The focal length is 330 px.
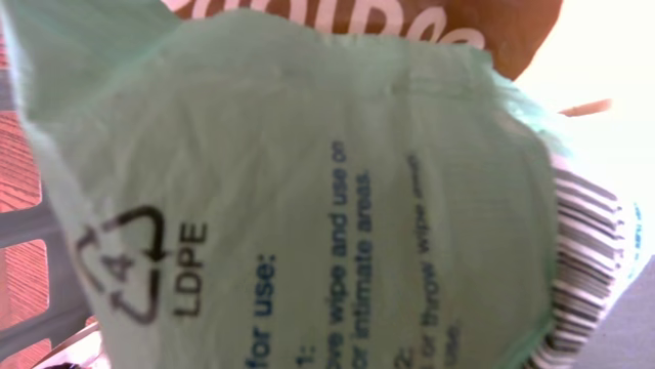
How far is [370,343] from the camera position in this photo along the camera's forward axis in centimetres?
5.6

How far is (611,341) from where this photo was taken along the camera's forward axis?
0.089m

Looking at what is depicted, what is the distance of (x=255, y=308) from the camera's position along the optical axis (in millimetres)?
57

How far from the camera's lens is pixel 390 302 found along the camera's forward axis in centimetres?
5.8

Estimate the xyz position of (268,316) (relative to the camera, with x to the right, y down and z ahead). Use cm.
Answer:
(-1.0, 2.2, 5.7)

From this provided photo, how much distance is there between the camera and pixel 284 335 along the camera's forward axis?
0.056 m

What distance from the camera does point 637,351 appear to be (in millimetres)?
88

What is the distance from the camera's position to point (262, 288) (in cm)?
5.8

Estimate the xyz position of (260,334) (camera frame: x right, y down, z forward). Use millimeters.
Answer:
(-11, 25, 56)

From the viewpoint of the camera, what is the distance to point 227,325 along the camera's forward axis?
5.7 cm

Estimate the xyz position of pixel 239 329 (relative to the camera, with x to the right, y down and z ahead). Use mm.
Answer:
(-15, 24, 56)

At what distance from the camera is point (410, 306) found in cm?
5.8
